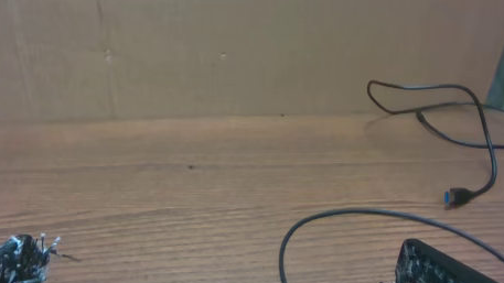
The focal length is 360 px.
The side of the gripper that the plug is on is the right.
